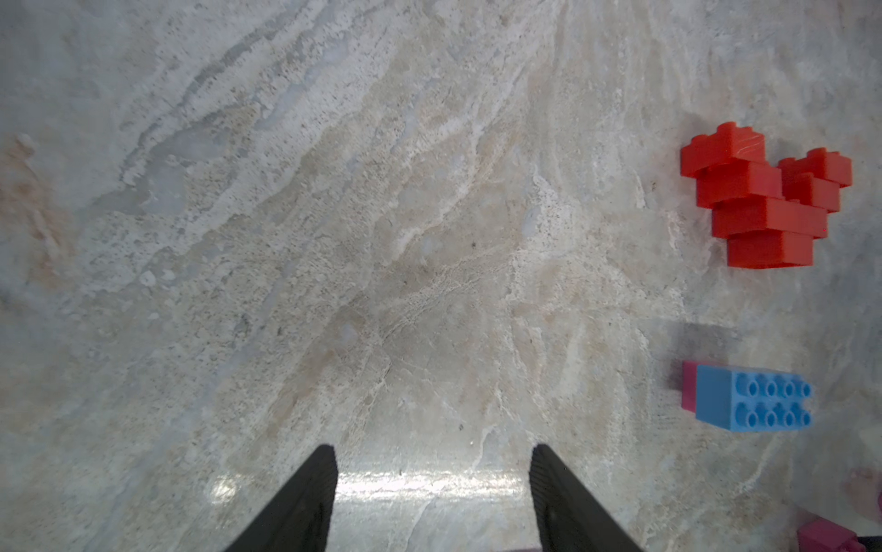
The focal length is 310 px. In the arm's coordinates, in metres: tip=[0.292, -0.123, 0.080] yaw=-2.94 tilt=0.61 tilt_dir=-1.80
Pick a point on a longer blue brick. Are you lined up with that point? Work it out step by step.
Longer blue brick: at (754, 401)
Where the gripper would land if lowered vertically: (398, 396)
Offset right in the picture ≈ 0.200 m
Offset up in the picture ≈ -0.008 m
Picture right, in the arm's axes = (cos(yaw), sin(yaw)) = (cos(-2.94), sin(-2.94)) = (-0.980, -0.200)
Picture up, in the arm's axes = (-sin(yaw), cos(yaw)) = (0.200, -0.980)
Move = offset right × picture right + offset up × picture up = 0.200 × (-0.980, -0.200) + (-0.008) × (0.200, -0.980) = (-0.198, -0.032) m
New position = tip + move = (0.292, -0.123) + (-0.198, -0.032) = (0.094, -0.155) m
Distance to move = √((-0.198)² + (-0.032)²) = 0.201 m
Lined up (within 0.02 m)? 0.201 ≥ 0.02, so no
